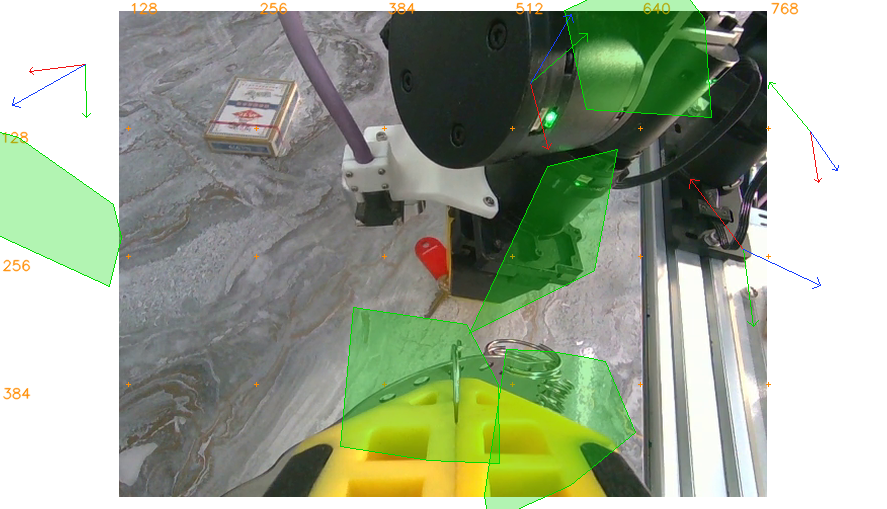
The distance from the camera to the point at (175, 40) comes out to 44 cm.
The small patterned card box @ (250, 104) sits 36 cm from the camera.
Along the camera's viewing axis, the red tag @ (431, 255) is 30 cm out.
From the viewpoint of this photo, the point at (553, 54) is 9 cm away.
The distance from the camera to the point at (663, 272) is 33 cm.
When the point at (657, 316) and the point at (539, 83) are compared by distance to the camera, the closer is the point at (539, 83).
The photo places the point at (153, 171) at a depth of 33 cm.
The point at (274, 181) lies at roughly 34 cm from the camera.
